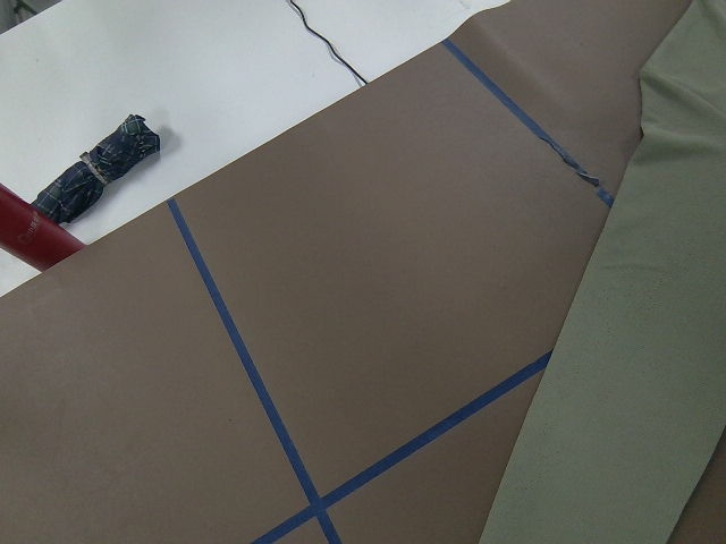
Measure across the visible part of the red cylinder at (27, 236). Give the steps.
Physical size ≈ 6.1 cm
Endpoints: (14, 255), (42, 215)
Size in the image = √((42 - 14)² + (255 - 215)²) = 49 px
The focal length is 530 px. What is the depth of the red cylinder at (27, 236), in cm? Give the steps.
Depth = focal length × physical size / size in the image = 530 × 6.1 / 49 = 66.0 cm
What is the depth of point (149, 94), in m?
0.878
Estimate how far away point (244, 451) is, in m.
0.499
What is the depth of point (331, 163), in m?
0.622
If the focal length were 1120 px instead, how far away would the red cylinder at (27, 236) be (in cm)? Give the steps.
Depth = focal length × physical size / size in the image = 1120 × 6.1 / 49 = 139.4 cm
